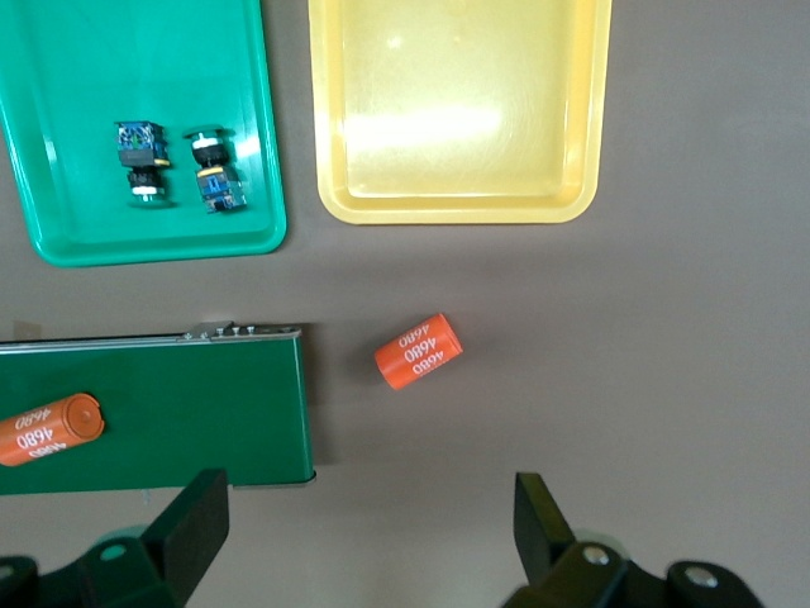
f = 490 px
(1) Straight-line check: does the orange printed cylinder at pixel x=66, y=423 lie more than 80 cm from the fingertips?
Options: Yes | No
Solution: No
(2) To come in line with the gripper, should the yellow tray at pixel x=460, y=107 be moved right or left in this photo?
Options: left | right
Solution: left
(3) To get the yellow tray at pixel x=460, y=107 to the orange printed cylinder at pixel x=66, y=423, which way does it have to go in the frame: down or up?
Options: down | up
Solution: down
